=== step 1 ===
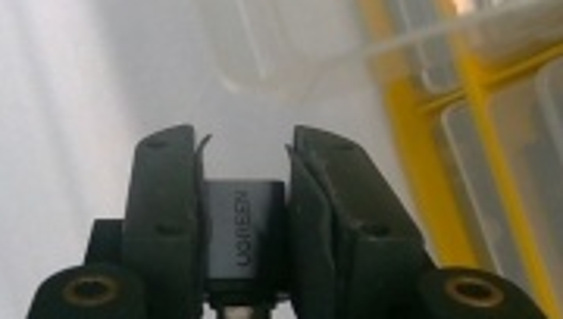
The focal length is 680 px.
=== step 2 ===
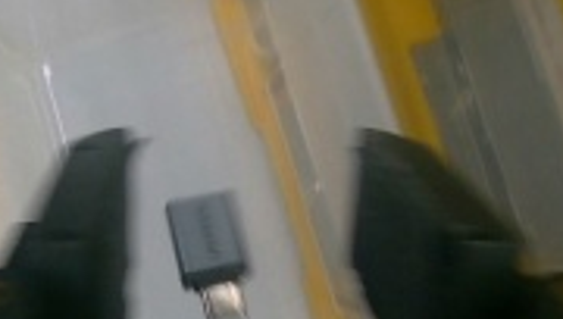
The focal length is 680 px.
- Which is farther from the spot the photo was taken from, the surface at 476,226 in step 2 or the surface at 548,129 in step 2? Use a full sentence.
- Between the surface at 476,226 in step 2 and the surface at 548,129 in step 2, the more distant from the lens is the surface at 548,129 in step 2.
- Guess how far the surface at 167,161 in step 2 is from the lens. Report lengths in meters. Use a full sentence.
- Measured from the camera, the surface at 167,161 in step 2 is 0.395 m away.
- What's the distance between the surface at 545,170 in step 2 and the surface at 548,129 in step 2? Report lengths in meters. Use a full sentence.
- The Euclidean distance from the surface at 545,170 in step 2 to the surface at 548,129 in step 2 measures 0.011 m.
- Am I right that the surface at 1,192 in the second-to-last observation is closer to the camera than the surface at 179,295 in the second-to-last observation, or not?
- no
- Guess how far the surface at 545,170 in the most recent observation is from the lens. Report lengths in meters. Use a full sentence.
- The distance from the camera to the surface at 545,170 in the most recent observation is 0.203 m.
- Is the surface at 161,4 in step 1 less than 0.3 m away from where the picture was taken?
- no
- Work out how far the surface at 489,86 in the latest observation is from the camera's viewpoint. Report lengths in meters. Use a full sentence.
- The distance between the camera and the surface at 489,86 in the latest observation comes out to 0.204 m.
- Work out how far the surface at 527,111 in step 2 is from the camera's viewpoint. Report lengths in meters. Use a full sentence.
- The camera sees the surface at 527,111 in step 2 at a depth of 0.204 m.
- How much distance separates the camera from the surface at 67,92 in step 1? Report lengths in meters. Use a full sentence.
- The camera is separated from the surface at 67,92 in step 1 by 0.399 m.
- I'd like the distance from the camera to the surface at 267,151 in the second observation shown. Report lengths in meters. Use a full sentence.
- The surface at 267,151 in the second observation shown lies at roughly 0.403 m from the camera.
